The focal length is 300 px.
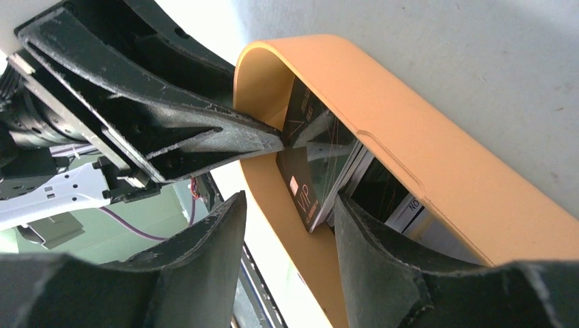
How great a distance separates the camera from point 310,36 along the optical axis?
0.129 m

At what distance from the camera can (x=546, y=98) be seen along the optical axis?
81 mm

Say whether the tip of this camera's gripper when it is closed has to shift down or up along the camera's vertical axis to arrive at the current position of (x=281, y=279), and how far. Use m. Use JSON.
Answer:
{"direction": "down", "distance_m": 0.114}

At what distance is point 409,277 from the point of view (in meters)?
0.054

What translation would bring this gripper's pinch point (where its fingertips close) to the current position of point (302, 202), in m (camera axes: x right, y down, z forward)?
(0.008, 0.006, 0.029)

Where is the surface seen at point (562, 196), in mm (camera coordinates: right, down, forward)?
(79, 9, 85)

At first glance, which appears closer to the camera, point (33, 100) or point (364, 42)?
point (364, 42)

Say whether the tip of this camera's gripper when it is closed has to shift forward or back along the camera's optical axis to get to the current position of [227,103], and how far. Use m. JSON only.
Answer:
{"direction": "forward", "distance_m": 0.041}

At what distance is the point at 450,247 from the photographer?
0.115 meters

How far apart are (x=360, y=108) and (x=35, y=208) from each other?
48.2 cm

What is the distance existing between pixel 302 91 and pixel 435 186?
85mm

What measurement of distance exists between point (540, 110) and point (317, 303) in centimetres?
13.7

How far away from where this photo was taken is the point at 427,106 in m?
0.107

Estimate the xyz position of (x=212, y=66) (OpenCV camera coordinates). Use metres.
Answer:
(-0.049, -0.059, 0.178)

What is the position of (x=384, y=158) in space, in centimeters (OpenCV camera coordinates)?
(2.8, -0.2, 8.8)

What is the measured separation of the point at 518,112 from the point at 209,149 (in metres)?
0.153

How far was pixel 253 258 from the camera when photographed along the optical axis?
41.4 cm

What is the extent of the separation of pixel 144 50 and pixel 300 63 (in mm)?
115

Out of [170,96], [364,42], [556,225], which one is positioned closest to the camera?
[556,225]

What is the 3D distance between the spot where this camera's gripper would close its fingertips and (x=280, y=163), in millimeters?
44

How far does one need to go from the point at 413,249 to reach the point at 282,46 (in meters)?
0.089

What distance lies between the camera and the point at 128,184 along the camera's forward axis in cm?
46.1

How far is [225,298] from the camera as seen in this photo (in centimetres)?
10.1

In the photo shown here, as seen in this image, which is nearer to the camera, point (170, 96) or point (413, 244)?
point (413, 244)

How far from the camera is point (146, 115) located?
168 millimetres

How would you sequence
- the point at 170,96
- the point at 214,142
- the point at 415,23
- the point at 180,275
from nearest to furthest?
the point at 180,275 → the point at 415,23 → the point at 170,96 → the point at 214,142

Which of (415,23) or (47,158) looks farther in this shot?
(47,158)
